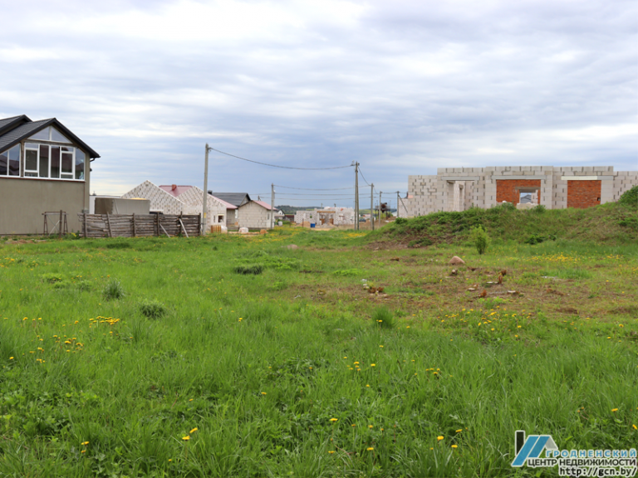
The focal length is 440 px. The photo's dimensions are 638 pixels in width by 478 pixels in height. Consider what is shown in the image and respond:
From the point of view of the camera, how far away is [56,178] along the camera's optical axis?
2770 cm

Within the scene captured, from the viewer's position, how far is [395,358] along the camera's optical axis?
4840 millimetres

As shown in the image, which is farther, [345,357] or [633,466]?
[345,357]

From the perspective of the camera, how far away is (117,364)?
459cm

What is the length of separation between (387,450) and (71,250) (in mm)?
19933

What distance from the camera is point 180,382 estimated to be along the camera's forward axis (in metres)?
4.27

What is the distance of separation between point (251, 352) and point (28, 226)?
27.3 metres

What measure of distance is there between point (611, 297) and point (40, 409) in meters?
9.42

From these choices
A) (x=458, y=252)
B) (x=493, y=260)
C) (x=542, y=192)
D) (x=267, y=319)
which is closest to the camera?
(x=267, y=319)

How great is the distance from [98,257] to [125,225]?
503 inches

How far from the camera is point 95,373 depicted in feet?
14.3

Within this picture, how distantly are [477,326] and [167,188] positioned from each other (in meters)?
61.2

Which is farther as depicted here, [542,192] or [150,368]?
[542,192]

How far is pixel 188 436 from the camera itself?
331cm

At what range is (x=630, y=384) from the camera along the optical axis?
3.89 m

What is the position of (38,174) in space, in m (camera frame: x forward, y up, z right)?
(27.02, 3.92, -17.06)

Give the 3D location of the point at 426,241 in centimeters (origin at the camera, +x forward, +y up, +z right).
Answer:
(2433, -16, 589)

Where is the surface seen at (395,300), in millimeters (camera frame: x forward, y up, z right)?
(8953, -1248, 1532)

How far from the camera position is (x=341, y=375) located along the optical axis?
4.40 m

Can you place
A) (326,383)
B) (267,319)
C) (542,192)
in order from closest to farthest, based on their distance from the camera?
(326,383) < (267,319) < (542,192)

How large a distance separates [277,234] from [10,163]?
23505 millimetres

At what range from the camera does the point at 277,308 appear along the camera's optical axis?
766 cm
